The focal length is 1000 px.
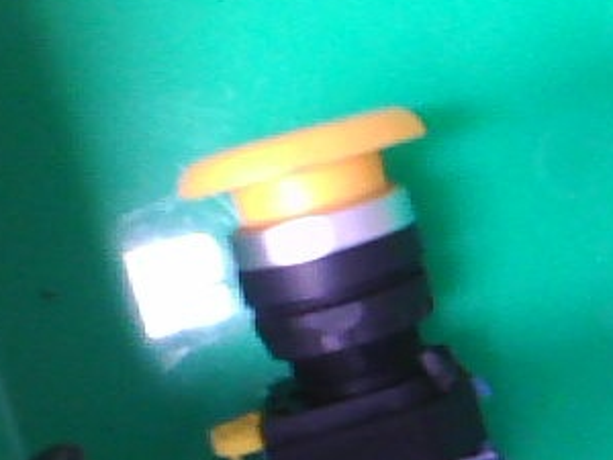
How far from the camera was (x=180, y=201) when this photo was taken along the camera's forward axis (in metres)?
0.156

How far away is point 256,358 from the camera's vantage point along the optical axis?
0.507 feet

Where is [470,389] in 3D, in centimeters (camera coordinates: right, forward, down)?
(2.2, 13.4, 2.1)

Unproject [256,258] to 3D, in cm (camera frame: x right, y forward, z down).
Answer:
(-0.6, 13.1, 0.4)

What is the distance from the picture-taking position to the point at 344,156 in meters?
0.129

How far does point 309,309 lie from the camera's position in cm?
13.0

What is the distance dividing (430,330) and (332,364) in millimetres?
29

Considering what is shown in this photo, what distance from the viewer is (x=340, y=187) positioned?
0.426 ft

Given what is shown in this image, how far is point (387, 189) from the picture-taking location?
134 millimetres

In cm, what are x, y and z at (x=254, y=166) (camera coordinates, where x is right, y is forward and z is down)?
(-0.7, 12.8, -0.8)

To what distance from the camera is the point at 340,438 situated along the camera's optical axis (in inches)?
5.19

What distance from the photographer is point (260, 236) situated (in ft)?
0.426

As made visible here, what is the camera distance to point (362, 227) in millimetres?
129
